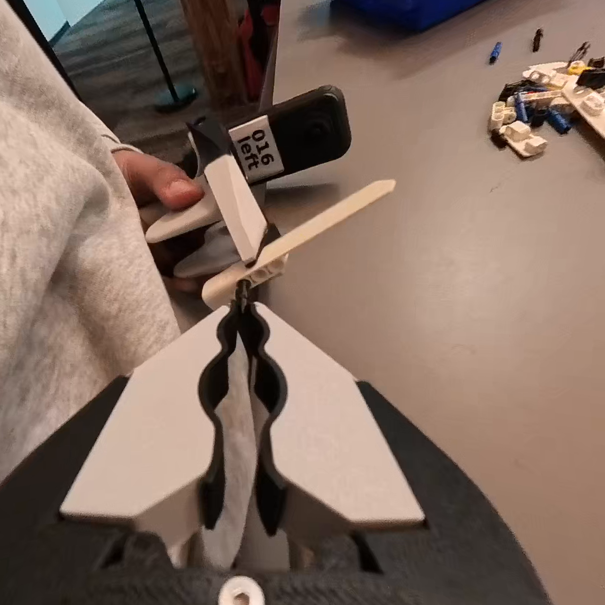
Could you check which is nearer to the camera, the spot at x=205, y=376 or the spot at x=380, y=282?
The spot at x=205, y=376.
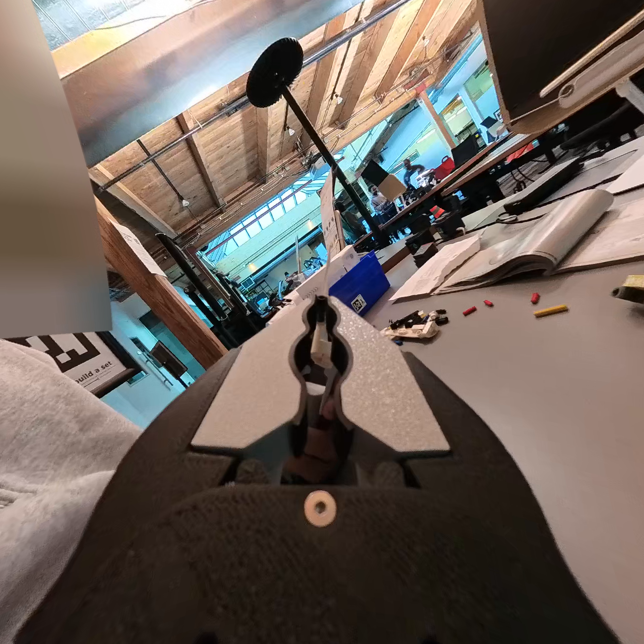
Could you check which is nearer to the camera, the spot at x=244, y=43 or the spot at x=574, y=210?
The spot at x=574, y=210.
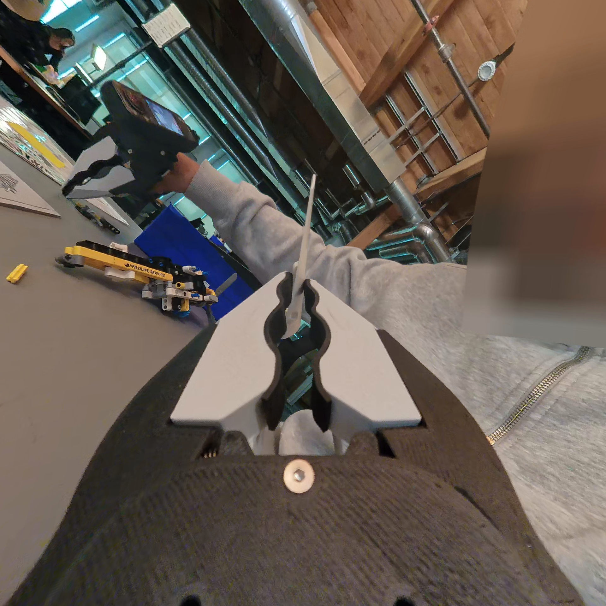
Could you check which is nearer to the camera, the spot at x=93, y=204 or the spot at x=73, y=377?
The spot at x=73, y=377.
